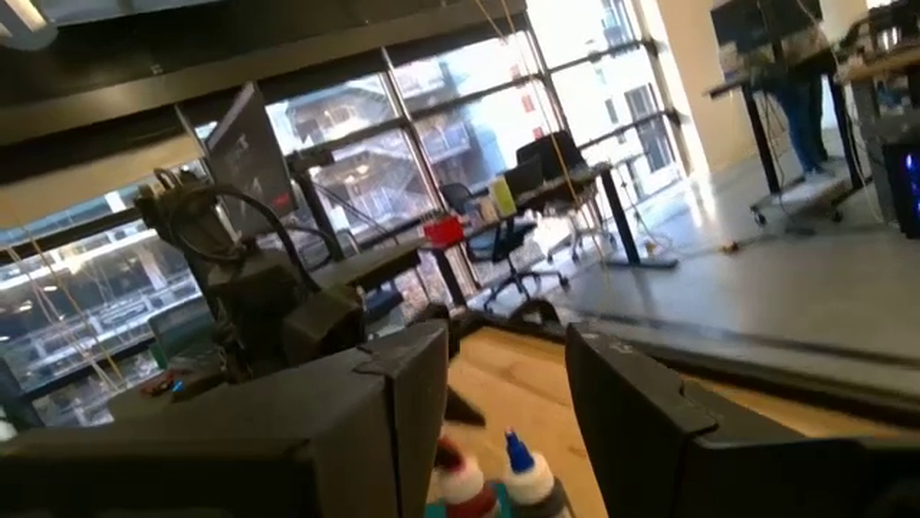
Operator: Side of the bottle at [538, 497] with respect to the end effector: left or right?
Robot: Right
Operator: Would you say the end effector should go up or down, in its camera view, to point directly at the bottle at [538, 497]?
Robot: Down
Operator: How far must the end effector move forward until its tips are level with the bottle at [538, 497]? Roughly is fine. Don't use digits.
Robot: Eleven centimetres
